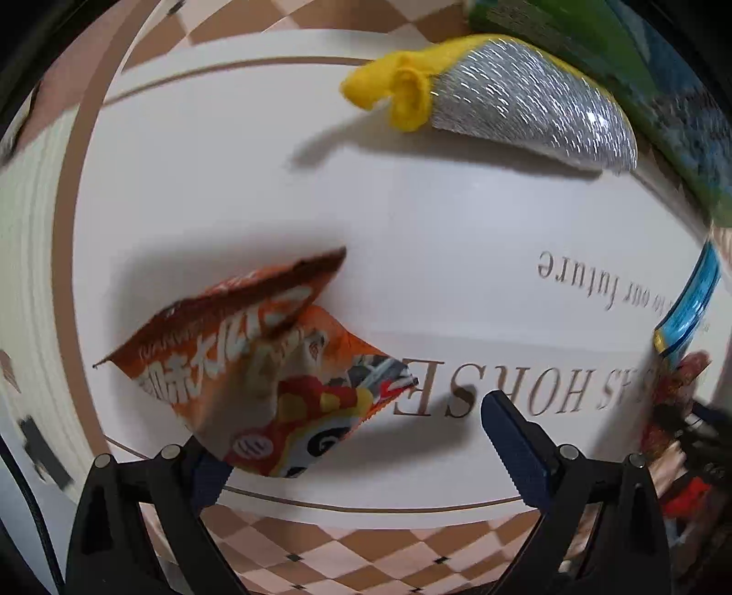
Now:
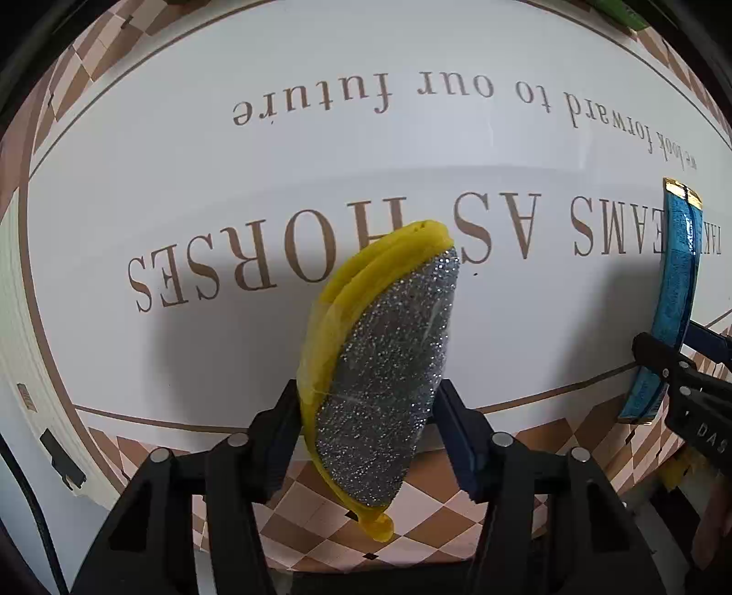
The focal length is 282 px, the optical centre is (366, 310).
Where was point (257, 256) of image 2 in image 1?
[512, 393]
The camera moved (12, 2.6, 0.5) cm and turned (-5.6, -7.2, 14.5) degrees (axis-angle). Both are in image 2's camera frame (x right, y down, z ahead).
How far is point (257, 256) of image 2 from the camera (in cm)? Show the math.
Match in image 1: (512, 393)
Lens distortion: too large to triangulate
Depth ≈ 9.4 cm
